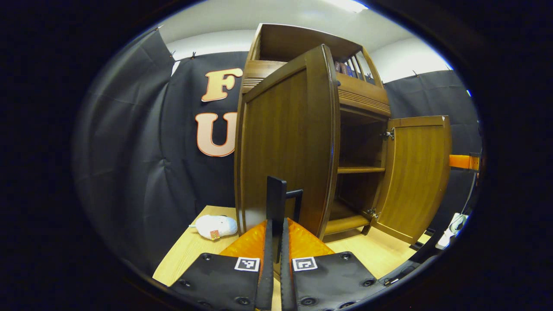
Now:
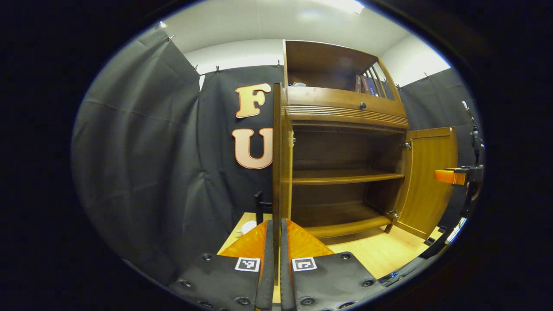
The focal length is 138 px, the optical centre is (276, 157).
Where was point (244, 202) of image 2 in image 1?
[205, 194]
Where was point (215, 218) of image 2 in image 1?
[177, 211]
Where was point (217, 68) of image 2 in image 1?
[193, 54]
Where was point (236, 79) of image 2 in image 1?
[209, 64]
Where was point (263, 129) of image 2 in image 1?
[228, 114]
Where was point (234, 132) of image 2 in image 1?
[197, 116]
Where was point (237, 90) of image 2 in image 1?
[208, 75]
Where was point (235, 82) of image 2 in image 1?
[207, 66]
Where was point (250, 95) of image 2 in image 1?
[220, 79]
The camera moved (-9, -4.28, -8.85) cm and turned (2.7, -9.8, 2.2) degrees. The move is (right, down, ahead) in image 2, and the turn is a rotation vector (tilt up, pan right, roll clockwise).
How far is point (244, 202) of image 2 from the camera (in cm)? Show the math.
Same point in image 1: (205, 194)
Lens distortion: too large to triangulate
Estimated depth ~ 106.4 cm
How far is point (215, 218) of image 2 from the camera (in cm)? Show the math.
Same point in image 1: (177, 211)
Lens distortion: too large to triangulate
Estimated depth ~ 94.5 cm
